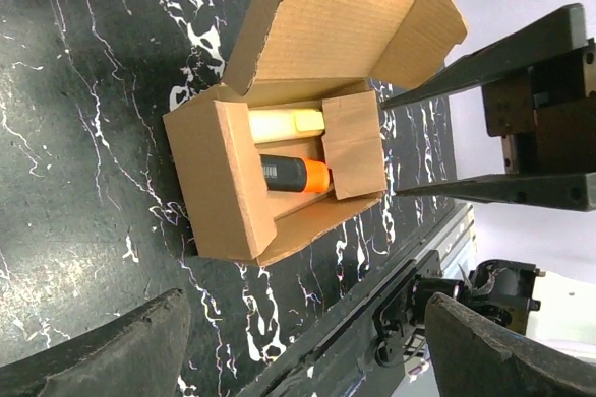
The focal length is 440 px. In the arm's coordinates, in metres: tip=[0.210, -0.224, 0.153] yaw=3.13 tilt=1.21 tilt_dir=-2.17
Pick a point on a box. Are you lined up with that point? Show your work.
Box: pixel (315, 45)
Going straight down, the gripper lands at: (85, 282)
Gap right in the picture ~ 0.108 m
Gap up in the picture ~ 0.148 m
Picture right, in the arm's axes = (cos(yaw), sin(yaw)) = (cos(3.13), sin(3.13)) = (-1.000, 0.012)
Picture up, in the arm's axes = (-sin(yaw), cos(yaw)) = (-0.012, -1.000)
Move = gap right * picture right + gap up * picture up = 0.108 * (-1.000, 0.012) + 0.148 * (-0.012, -1.000) = (-0.110, -0.147) m
New position = tip + move = (0.210, -0.224) + (-0.110, -0.147) = (0.100, -0.371) m
Length of the move = sqrt((-0.110)**2 + (-0.147)**2) = 0.184 m
Lined up (within 0.02 m)? 0.184 >= 0.02, so no
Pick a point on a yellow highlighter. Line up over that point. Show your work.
Yellow highlighter: pixel (280, 124)
Going straight down, the gripper lands at: (85, 282)
Gap right in the picture ~ 0.135 m
Gap up in the picture ~ 0.112 m
Picture right, in the arm's axes = (cos(yaw), sin(yaw)) = (cos(3.13), sin(3.13)) = (-1.000, 0.012)
Picture up, in the arm's axes = (-sin(yaw), cos(yaw)) = (-0.012, -1.000)
Move = gap right * picture right + gap up * picture up = 0.135 * (-1.000, 0.012) + 0.112 * (-0.012, -1.000) = (-0.136, -0.110) m
New position = tip + move = (0.210, -0.224) + (-0.136, -0.110) = (0.074, -0.334) m
Length of the move = sqrt((-0.136)**2 + (-0.110)**2) = 0.175 m
Lined up before the move (within 0.02 m)? 0.175 >= 0.02, so no
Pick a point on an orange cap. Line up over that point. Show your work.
Orange cap: pixel (315, 168)
Going straight down, the gripper lands at: (85, 282)
Gap right in the picture ~ 0.178 m
Gap up in the picture ~ 0.086 m
Picture right, in the arm's axes = (cos(yaw), sin(yaw)) = (cos(3.13), sin(3.13)) = (-1.000, 0.012)
Picture up, in the arm's axes = (-sin(yaw), cos(yaw)) = (-0.012, -1.000)
Move = gap right * picture right + gap up * picture up = 0.178 * (-1.000, 0.012) + 0.086 * (-0.012, -1.000) = (-0.179, -0.084) m
New position = tip + move = (0.210, -0.224) + (-0.179, -0.084) = (0.031, -0.308) m
Length of the move = sqrt((-0.179)**2 + (-0.084)**2) = 0.198 m
Lined up before the move (within 0.02 m)? 0.198 >= 0.02, so no
